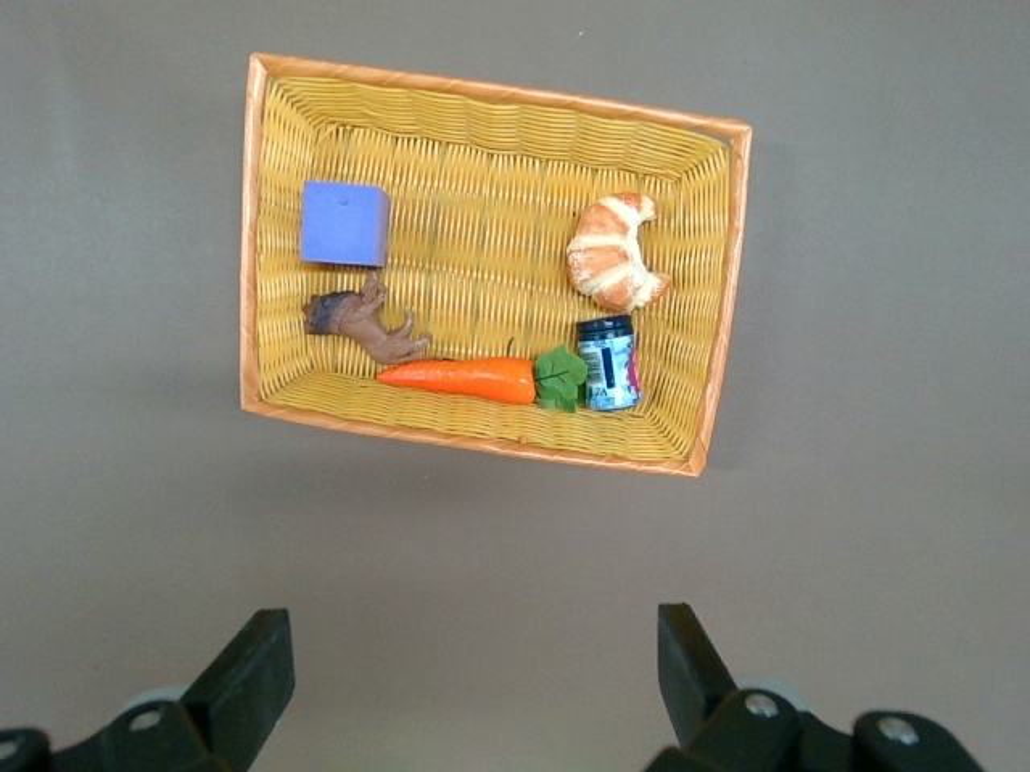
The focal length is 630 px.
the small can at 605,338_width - 4.0cm
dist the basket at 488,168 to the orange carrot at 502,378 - 18.4cm
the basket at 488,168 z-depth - 54.0cm
